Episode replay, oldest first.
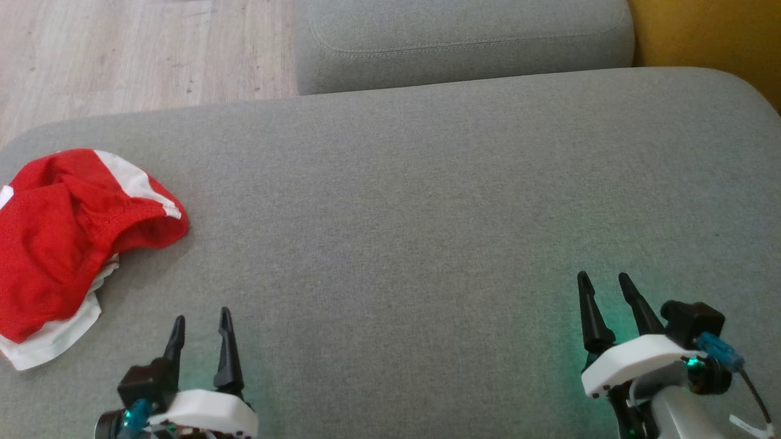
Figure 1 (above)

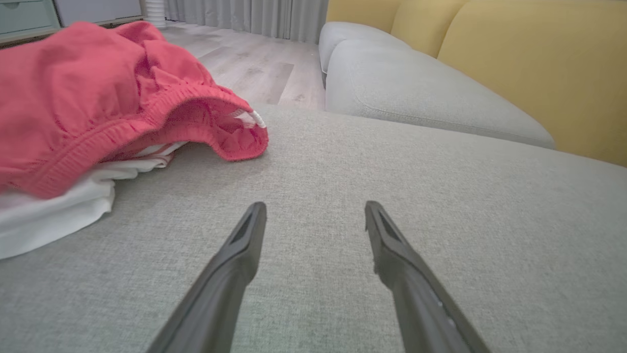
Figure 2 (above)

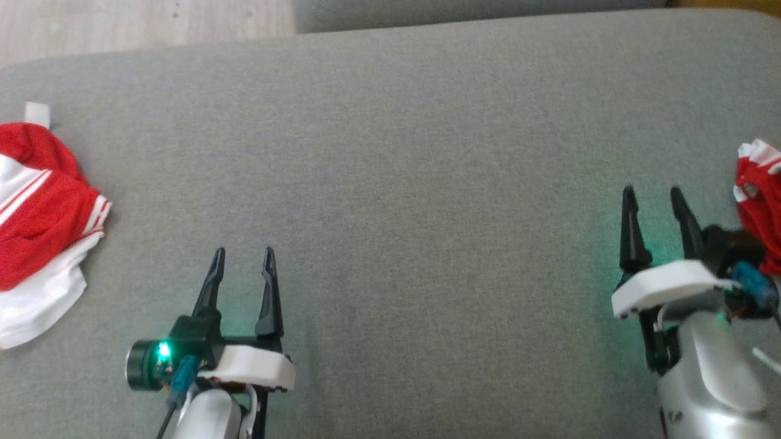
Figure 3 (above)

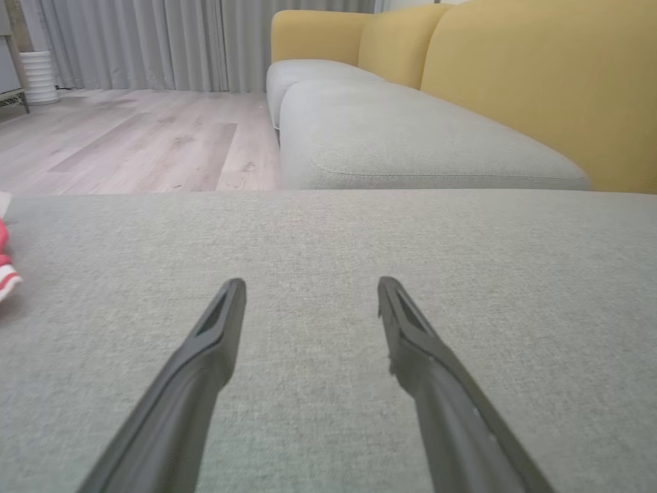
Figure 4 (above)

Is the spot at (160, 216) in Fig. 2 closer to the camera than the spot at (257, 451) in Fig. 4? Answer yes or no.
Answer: No.
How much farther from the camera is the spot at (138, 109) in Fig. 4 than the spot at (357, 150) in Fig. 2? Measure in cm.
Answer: 210.2cm.
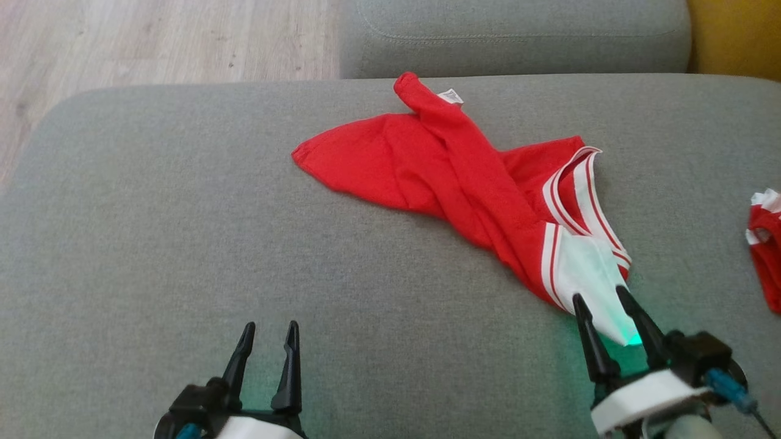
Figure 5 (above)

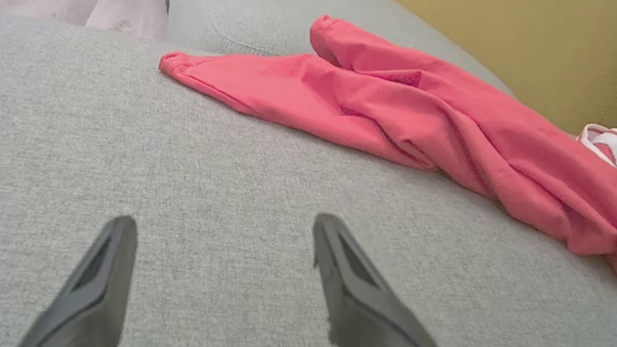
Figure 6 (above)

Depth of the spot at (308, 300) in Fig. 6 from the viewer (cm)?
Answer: About 18.9cm.
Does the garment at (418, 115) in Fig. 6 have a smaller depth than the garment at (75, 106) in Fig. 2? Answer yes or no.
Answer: No.
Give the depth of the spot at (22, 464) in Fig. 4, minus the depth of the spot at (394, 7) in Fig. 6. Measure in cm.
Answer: -92.0cm.
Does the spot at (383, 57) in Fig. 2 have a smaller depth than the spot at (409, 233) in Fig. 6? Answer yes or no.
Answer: No.
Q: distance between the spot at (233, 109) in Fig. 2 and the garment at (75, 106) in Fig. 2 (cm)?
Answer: About 11.0cm.
